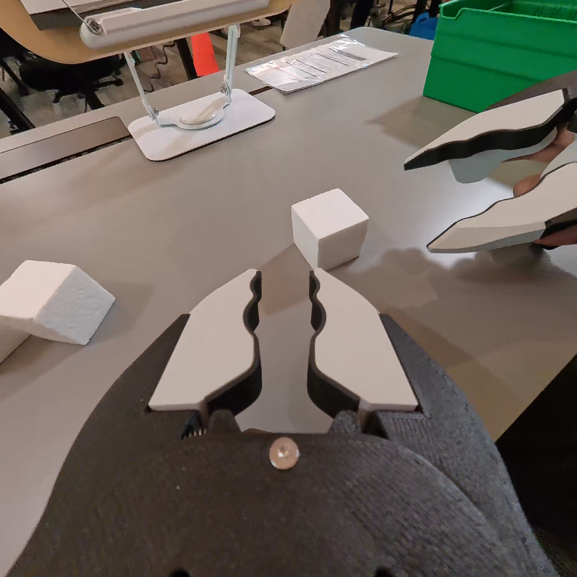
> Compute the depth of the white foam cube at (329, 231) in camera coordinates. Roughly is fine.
195mm.
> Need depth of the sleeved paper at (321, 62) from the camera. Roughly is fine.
536mm.
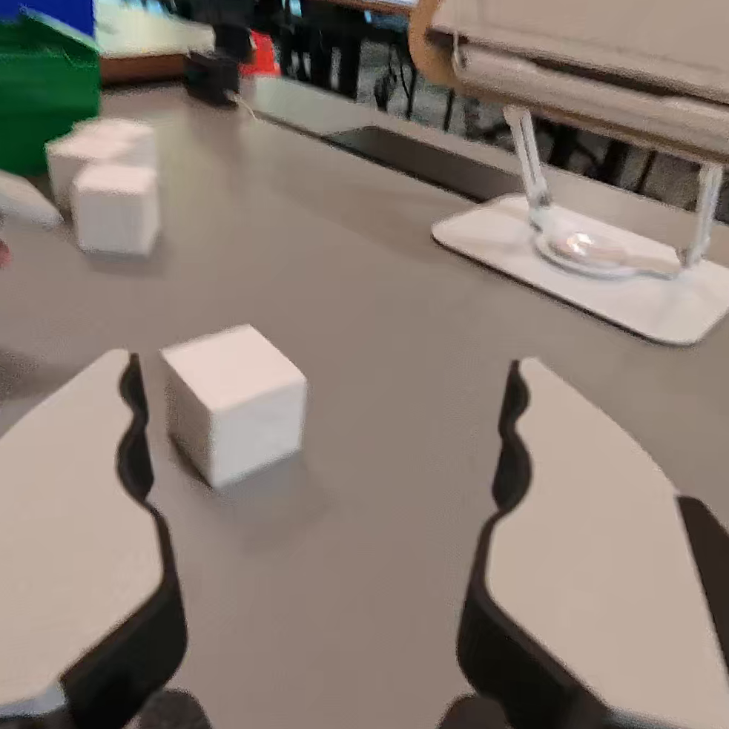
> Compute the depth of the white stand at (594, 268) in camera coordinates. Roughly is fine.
492mm.
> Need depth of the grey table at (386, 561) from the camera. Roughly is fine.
250mm.
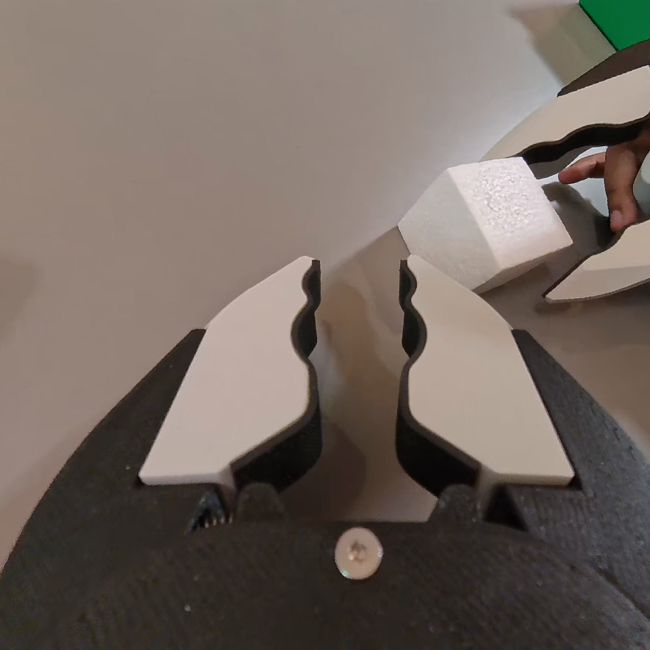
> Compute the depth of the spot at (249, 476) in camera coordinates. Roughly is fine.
69mm.
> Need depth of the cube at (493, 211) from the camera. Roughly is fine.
151mm.
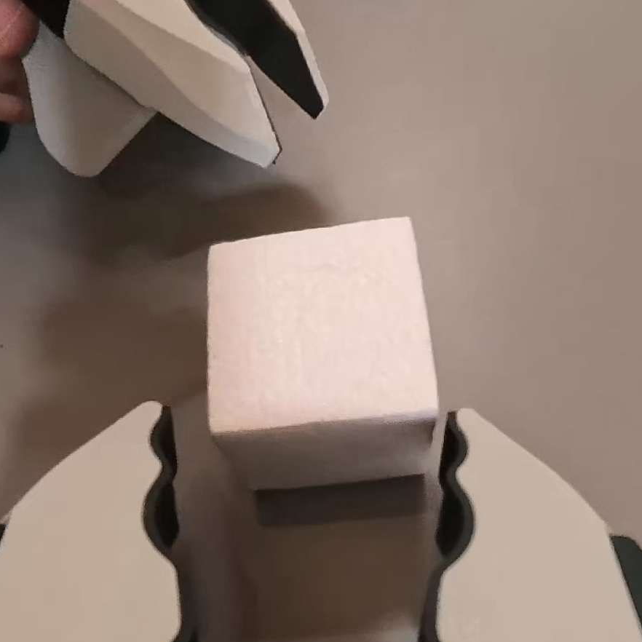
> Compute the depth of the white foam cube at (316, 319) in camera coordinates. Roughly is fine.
133mm.
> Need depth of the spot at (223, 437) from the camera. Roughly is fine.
122mm.
